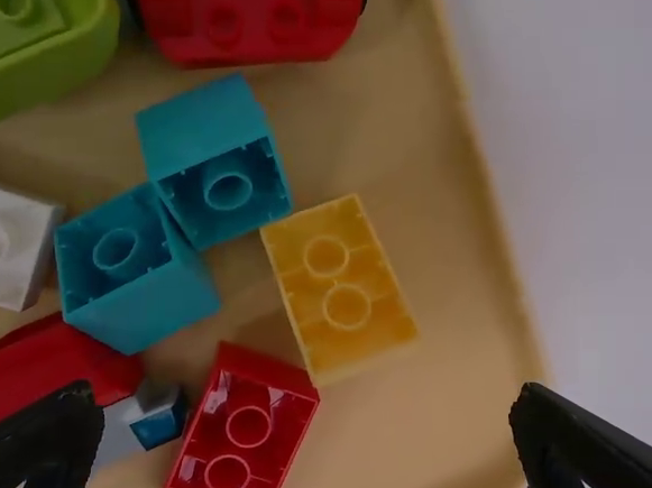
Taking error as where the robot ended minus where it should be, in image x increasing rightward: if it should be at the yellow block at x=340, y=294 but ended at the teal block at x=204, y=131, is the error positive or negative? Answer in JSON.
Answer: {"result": "negative"}
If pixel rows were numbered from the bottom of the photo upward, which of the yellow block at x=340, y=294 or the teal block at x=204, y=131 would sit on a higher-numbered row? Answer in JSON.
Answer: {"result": "the teal block"}
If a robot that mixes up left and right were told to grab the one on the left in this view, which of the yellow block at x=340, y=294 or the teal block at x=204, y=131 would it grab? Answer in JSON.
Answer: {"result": "the yellow block"}
